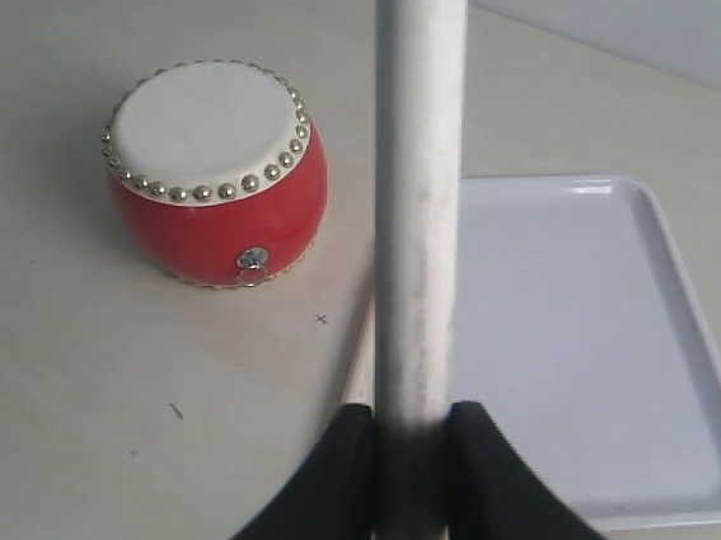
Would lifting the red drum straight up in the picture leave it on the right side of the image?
no
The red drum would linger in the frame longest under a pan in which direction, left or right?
left
